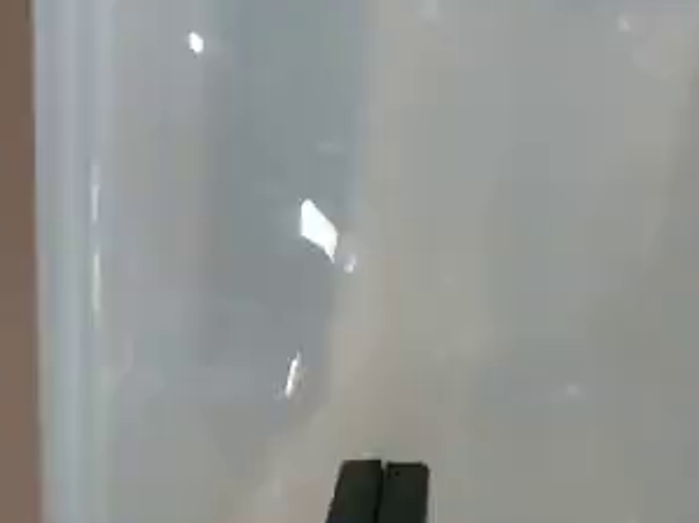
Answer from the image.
Query: Find the depth of the spot at pixel 354,290. Reply in plain English.
Result: Its depth is about 28.5 cm.
Query: Which is at a greater distance from the camera, the lid @ 485,87 or the spot at pixel 438,482? Reply in plain English.
Result: It's the spot at pixel 438,482.
Query: Between the spot at pixel 550,440 and the spot at pixel 267,159, how far is it? Reply in plain English.
Result: Looks like 12.9 cm.
Query: For the spot at pixel 644,503 and the spot at pixel 522,1, whose distance to the camera is larger? Reply in plain English.
Result: The spot at pixel 644,503, by depth.
Query: Give the depth of the spot at pixel 501,402 relative to the camera. Reply in plain English.
Result: That's 29.3 cm.
Query: Does the spot at pixel 550,440 sit beyond the 70 cm mark from the camera? Answer yes or no.
Result: no
